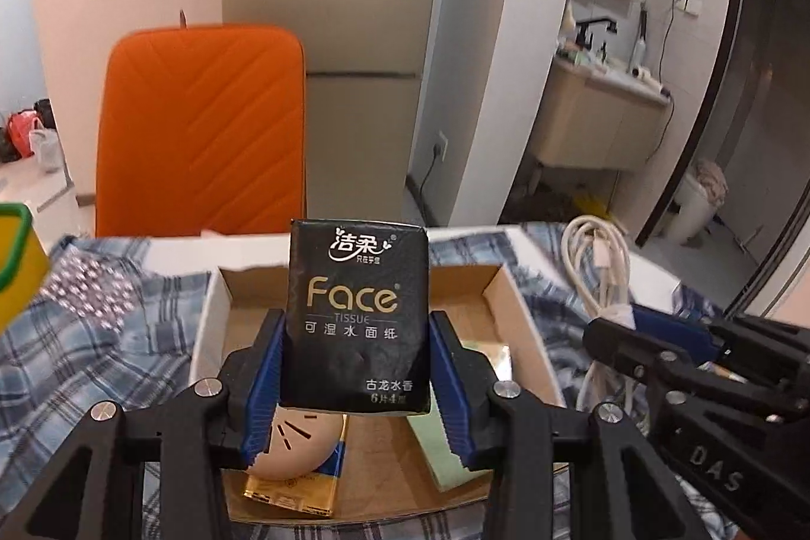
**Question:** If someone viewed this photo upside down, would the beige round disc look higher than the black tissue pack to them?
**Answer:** yes

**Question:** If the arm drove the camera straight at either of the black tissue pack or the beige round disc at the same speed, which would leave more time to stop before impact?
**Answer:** the beige round disc

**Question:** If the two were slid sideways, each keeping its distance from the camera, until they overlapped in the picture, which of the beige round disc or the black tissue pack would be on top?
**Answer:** the black tissue pack

